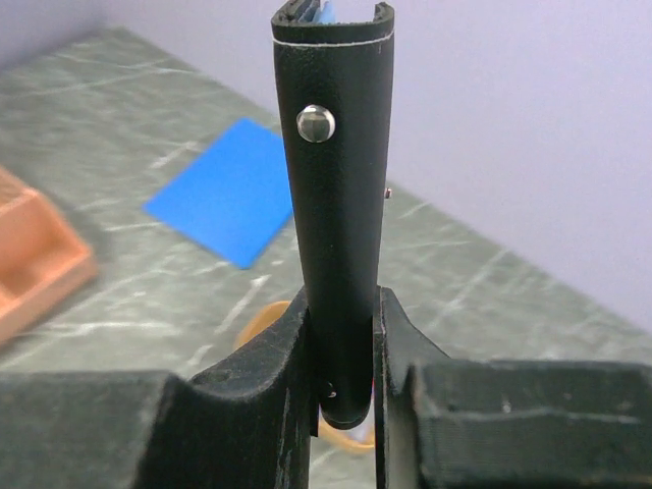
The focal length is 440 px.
I want to know how far pixel x=530, y=41 is from the camera.
Answer: approximately 495 mm
which one closer to camera, pixel x=574, y=213 or pixel x=9, y=50?
Answer: pixel x=574, y=213
How far is pixel x=360, y=162 away from pixel x=9, y=50?
Answer: approximately 824 mm
Please report the distance between the lens and pixel x=245, y=126.
Answer: approximately 707 mm
How distant is pixel x=574, y=213 from pixel x=309, y=372?
Answer: approximately 611 mm
distance from camera to pixel x=360, y=162?
Answer: approximately 87 mm
closer one? pixel x=180, y=403 / pixel x=309, y=372
Answer: pixel x=180, y=403
